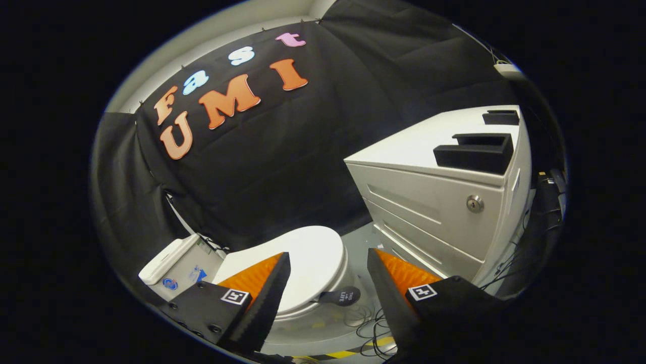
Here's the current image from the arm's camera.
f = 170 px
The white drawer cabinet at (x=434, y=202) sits 17.8 centimeters from the camera.
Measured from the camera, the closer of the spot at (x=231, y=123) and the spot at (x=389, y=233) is the spot at (x=389, y=233).
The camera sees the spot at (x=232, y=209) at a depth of 106.7 centimeters.
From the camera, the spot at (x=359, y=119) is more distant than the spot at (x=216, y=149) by 15.3 centimeters.
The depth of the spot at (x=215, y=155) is 90.3 centimeters.
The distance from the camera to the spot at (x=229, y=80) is 74.1 centimeters.
